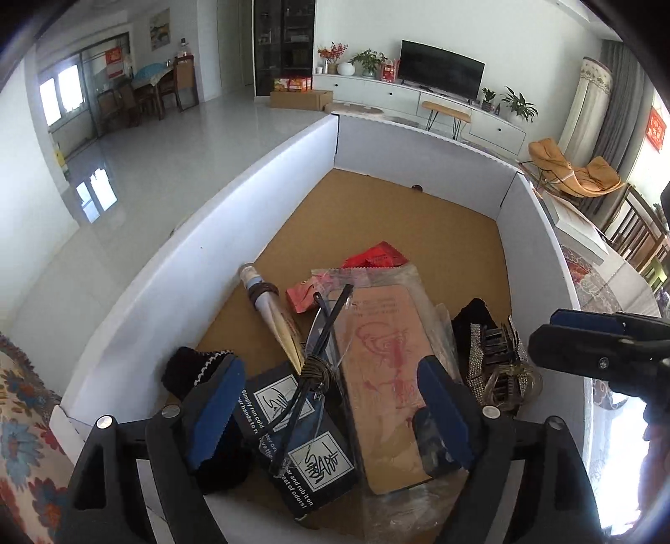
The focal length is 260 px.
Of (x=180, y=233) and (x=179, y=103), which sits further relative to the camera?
(x=179, y=103)

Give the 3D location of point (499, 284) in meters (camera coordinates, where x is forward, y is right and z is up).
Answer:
(0.271, 0.214, 0.007)

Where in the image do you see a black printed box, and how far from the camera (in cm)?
(293,423), 12.6 cm

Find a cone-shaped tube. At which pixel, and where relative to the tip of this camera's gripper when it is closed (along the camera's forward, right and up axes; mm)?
(272, 318), offset (64, -42, 13)

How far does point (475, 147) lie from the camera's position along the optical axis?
197.8 cm

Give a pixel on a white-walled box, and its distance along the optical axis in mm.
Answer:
[268, 168], 219 mm

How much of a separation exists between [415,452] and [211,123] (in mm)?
3129

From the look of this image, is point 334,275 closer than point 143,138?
Yes

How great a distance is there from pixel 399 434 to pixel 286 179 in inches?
10.31

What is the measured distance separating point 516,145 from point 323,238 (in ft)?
9.682

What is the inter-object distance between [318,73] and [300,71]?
0.749ft

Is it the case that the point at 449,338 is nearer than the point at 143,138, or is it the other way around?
the point at 449,338

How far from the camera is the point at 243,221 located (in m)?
0.216

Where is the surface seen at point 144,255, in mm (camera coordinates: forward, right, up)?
(1061, -930, 177)

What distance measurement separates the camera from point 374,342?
181 mm

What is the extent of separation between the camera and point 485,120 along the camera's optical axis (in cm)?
184.6

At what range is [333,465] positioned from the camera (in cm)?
13.2

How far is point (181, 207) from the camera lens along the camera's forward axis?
50.42 inches

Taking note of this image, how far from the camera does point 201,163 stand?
1.592 meters

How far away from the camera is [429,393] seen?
0.311 feet
